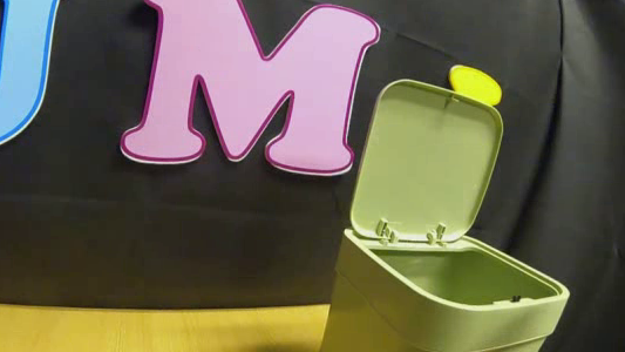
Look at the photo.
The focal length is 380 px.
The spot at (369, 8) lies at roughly 54.5 centimeters from the camera.
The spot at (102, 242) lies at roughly 48.0 centimeters from the camera.
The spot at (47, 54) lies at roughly 36.6 centimeters from the camera.
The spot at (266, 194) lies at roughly 56.5 centimeters from the camera.
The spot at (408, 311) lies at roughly 27.0 centimeters from the camera.
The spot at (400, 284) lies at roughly 28.5 centimeters from the camera.
